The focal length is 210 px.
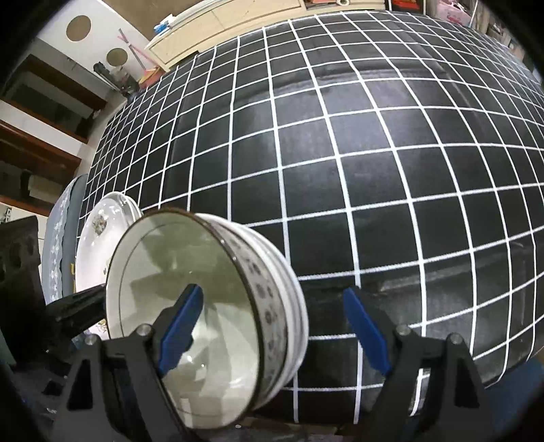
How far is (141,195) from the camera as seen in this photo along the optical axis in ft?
0.825

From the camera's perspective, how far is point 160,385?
4.5 cm

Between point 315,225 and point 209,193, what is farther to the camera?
point 209,193

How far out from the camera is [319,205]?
16.4 centimetres

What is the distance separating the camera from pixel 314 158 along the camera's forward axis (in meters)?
0.173

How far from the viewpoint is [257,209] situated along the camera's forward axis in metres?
0.183

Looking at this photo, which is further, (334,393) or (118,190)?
(118,190)

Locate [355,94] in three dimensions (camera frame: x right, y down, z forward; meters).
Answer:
(0.087, -0.143, 0.171)

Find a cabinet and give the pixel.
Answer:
[221,20]

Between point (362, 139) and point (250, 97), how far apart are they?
0.484ft

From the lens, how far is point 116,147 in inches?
13.17

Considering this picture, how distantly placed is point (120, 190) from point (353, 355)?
393 mm

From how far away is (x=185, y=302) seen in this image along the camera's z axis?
0.095m

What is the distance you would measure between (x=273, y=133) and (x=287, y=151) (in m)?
0.029

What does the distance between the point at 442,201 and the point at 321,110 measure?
0.143 metres

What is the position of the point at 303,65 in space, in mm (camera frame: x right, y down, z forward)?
(40, -212, 203)

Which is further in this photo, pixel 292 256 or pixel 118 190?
pixel 118 190

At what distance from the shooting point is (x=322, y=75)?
190mm
